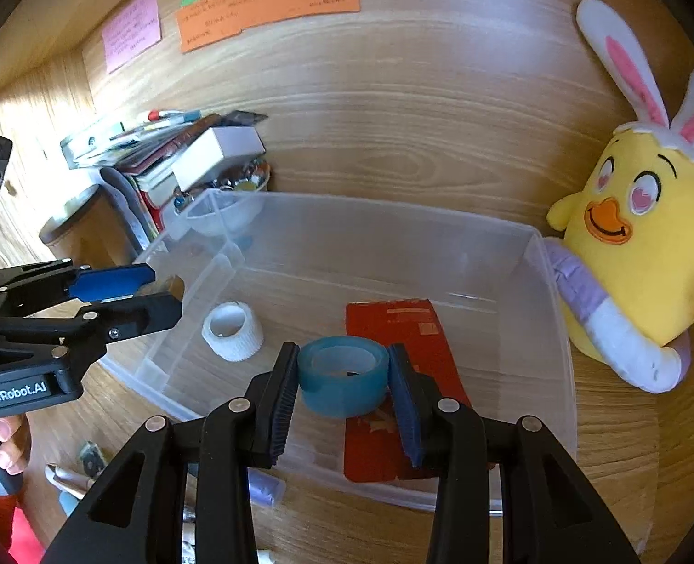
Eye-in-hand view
Query: In terms of distance from the camera, by what margin does the spot at pixel (379, 132) exceed the bin located at (562, 345)? [centimetres] Number only.
Result: 13.6
Query: Check which of the spot at pixel (445, 339) and the blue tape roll located at (342, 382) is farther from the camera.
Result: spot at pixel (445, 339)
Query: hey which is further back, the red packet located at (392, 327) or the spot at pixel (302, 375)
Result: red packet located at (392, 327)
Query: Report the depth value at the spot at pixel (465, 242). [centimetres] Number only.
Result: 17.5
Query: Who is nearer to the camera, the spot at pixel (375, 134) or the spot at pixel (304, 350)?
Result: spot at pixel (304, 350)
Query: The spot at pixel (181, 302) — depth? [centimetres] Number only.
Result: 12.3
Query: What is the direct line distance between the red packet located at (392, 327) and the bin located at (562, 345)? [centimetres] Number only.
Result: 9.2
